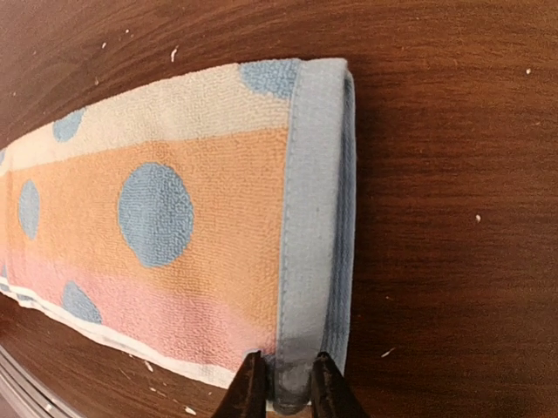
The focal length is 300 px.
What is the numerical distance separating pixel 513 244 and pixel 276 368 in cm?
9.1

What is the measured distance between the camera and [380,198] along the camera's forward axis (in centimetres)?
9.5

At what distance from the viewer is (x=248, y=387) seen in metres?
0.070

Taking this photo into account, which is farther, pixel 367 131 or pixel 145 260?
pixel 145 260

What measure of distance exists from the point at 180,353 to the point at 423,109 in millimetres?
135

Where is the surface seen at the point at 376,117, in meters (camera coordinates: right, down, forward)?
(0.032, -0.031, 0.095)

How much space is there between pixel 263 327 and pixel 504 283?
0.283 ft

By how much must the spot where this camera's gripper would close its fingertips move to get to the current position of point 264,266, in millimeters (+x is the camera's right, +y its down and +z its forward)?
(-8, -35, 2)

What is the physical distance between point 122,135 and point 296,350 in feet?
0.370

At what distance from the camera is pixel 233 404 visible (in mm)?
62

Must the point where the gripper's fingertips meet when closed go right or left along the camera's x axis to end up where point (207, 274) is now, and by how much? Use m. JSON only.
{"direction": "left", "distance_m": 0.030}

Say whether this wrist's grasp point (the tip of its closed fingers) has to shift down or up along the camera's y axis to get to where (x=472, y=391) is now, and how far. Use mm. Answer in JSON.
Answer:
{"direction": "down", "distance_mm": 17}

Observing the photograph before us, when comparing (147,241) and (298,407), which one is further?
(147,241)

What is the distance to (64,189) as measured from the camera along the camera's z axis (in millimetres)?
137

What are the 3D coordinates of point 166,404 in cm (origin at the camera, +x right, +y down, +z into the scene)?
(-6.5, 10.8, 12.9)

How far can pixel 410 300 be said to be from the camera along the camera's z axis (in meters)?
0.092

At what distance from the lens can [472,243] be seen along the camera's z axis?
0.085 meters

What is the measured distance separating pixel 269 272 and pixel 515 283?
88 millimetres

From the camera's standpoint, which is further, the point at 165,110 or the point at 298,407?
the point at 165,110

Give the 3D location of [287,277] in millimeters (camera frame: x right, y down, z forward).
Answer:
(1, 21, 87)

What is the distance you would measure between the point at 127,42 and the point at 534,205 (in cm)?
20.6

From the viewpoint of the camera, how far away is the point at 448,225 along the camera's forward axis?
0.088 metres

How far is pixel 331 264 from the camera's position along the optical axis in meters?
0.087

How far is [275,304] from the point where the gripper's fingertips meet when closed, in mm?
24

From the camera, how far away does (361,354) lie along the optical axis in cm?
9.7
